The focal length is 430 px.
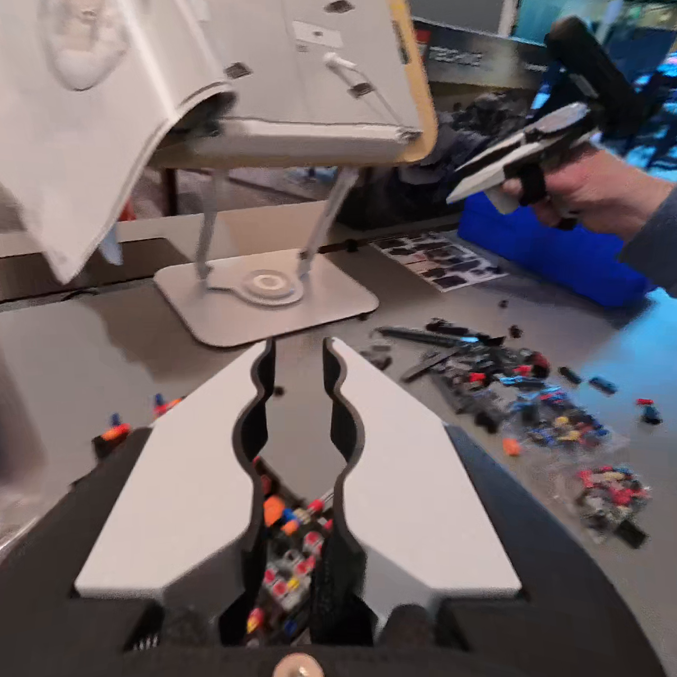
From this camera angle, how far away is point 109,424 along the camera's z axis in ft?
0.981

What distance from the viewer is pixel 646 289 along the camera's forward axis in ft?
2.011

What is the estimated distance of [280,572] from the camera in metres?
0.206

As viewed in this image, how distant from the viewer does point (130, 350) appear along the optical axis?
0.372m

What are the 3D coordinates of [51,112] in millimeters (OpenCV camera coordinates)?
(-196, -150, 289)

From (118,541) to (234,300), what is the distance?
0.418 m

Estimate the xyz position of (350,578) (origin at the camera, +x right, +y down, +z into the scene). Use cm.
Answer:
(0.2, 4.2, 6.9)

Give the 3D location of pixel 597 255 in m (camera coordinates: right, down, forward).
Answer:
(0.339, -0.104, 0.624)

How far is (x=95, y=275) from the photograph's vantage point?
46.1cm

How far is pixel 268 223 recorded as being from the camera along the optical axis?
673 mm

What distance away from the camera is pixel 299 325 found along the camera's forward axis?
44.9 cm

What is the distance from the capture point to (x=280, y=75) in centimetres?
37.8

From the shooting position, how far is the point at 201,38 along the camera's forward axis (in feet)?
0.951
